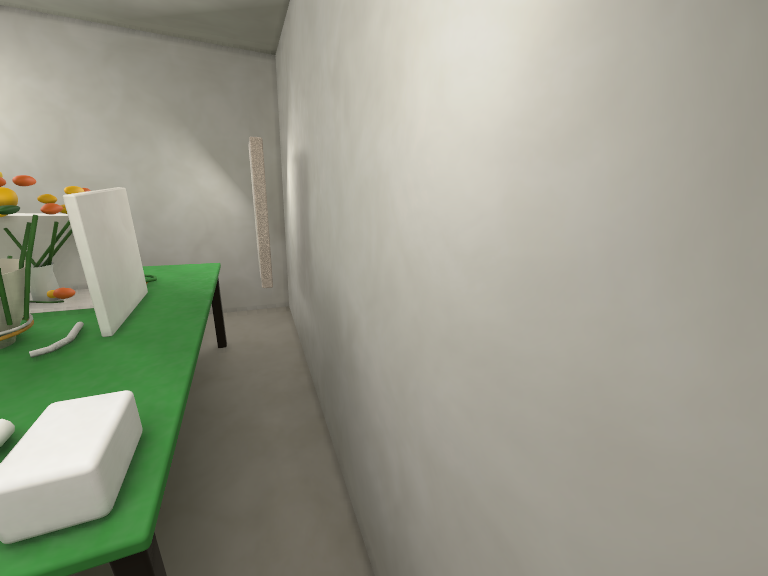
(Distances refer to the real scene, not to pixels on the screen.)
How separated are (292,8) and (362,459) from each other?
2446mm

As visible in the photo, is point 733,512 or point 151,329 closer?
point 733,512

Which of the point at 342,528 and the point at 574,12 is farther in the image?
the point at 342,528

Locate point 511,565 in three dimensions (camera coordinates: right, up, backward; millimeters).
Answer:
(201, -437, -496)

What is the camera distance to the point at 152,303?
1.765 m

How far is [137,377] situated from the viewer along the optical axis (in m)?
1.151

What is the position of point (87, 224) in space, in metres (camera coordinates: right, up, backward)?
(-1.203, 0.258, -1.278)

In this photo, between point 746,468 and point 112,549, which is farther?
point 112,549

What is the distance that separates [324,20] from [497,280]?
134.7cm

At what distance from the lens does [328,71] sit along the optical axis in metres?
1.241

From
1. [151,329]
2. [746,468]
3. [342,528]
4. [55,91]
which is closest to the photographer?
[746,468]

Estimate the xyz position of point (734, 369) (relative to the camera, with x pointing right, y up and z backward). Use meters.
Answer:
(0.269, -0.063, -0.242)

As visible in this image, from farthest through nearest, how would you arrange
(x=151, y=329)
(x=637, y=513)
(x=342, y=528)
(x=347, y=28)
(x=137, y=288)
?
1. (x=137, y=288)
2. (x=151, y=329)
3. (x=342, y=528)
4. (x=347, y=28)
5. (x=637, y=513)

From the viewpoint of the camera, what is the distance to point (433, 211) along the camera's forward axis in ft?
2.031

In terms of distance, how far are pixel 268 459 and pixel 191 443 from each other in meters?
0.471

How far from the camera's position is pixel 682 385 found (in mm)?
273

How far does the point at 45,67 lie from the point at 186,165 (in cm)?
103.1

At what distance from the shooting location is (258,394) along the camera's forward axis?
2.196 m

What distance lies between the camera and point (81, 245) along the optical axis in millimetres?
1262

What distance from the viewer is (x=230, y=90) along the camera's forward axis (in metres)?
2.793

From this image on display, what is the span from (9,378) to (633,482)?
1.765 m

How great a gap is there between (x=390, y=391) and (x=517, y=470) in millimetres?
483

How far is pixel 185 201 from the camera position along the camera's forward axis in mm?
2937
